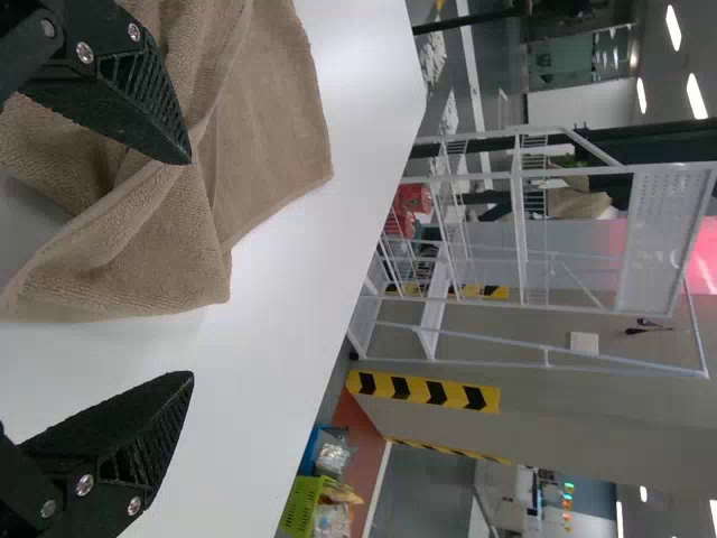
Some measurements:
Q1. What's the camera's distance to the surface at (690, 237)?
A1. ~1.372 m.

Q2. Which is more close to camera, the towel at (263, 135) or the surface at (541, 47)?
A2. The towel at (263, 135).

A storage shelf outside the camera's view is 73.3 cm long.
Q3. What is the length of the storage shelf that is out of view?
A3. The storage shelf is 73.3 cm long.

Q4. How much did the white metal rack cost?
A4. Can't tell from the photo.

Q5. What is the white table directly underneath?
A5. The white table is under a crumpled cloth.

Q6. Can you tell if the surface at (520, 452) is more than 1.4 m away from the camera? True or false?
A6. True.

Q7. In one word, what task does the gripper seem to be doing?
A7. Folding

Q8. If I drew a straight line from the surface at (541, 47) to the towel at (263, 135), how long would it be?
A8. ~8.639 m.

